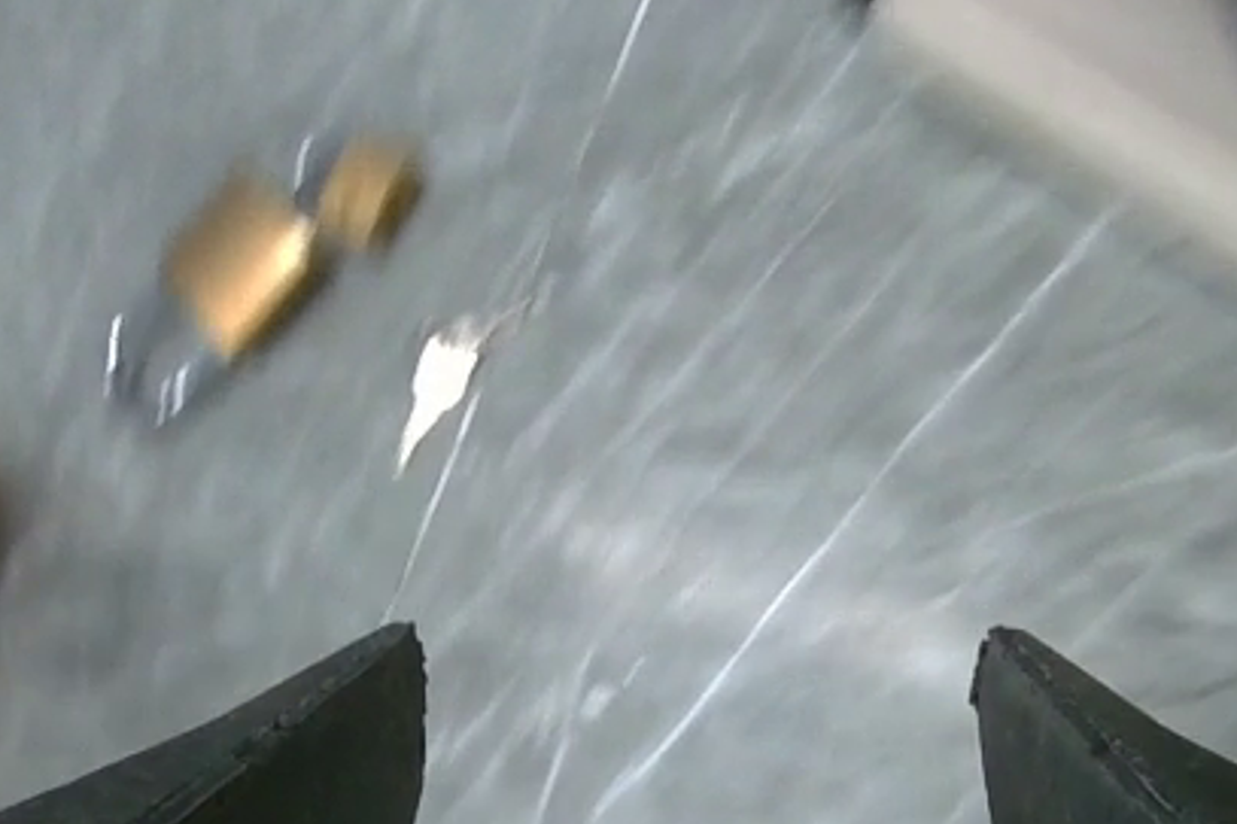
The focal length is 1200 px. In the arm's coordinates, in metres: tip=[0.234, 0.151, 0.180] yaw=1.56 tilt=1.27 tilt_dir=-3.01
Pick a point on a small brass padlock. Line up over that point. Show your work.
Small brass padlock: pixel (244, 263)
Going straight down, the gripper lands at: (1002, 804)
Offset right in the image ≈ -0.263 m
Offset up in the image ≈ 0.204 m
Image right, in the arm's axes = (cos(yaw), sin(yaw)) = (cos(1.56), sin(1.56)) = (0.011, 1.000)
Image up, in the arm's axes = (-sin(yaw), cos(yaw)) = (-1.000, 0.011)
Move = offset right × image right + offset up × image up = -0.263 × (0.011, 1.000) + 0.204 × (-1.000, 0.011) = (-0.207, -0.261) m
Target = tip + move = (0.234, 0.151) + (-0.207, -0.261) = (0.027, -0.110) m
Distance to move = √((-0.207)² + (-0.261)²) = 0.333 m
Lined up already (within 0.02 m)? 0.333 ≥ 0.02, so no
